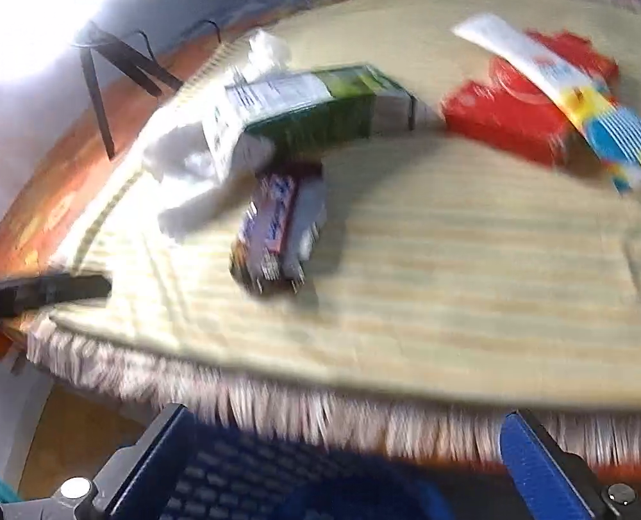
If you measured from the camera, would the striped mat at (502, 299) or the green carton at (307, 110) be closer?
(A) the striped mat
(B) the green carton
A
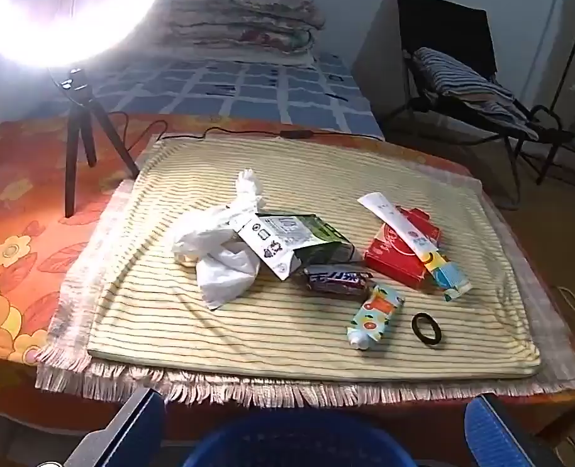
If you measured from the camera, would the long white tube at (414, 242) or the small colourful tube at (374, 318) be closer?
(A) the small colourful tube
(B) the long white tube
A
